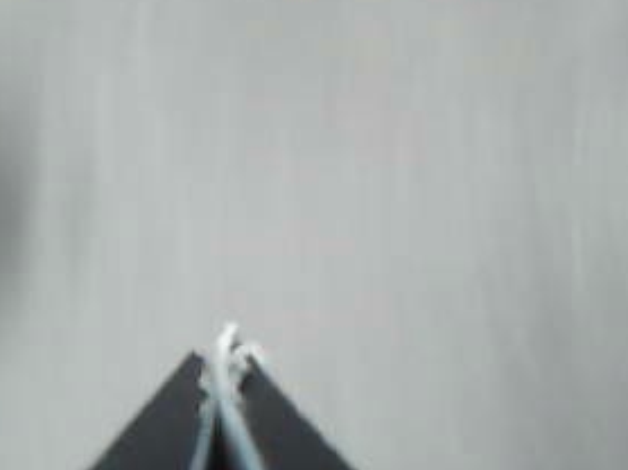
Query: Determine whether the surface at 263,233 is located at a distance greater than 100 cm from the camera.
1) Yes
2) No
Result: 2
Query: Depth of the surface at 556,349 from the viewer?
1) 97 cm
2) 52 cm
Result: 2
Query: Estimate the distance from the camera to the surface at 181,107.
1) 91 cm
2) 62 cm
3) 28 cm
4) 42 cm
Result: 2
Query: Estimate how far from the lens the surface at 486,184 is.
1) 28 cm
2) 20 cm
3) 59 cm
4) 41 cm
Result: 3
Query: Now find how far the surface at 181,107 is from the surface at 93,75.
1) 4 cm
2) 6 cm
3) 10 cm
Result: 2
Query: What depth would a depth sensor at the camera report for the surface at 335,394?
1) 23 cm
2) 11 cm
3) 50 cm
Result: 3
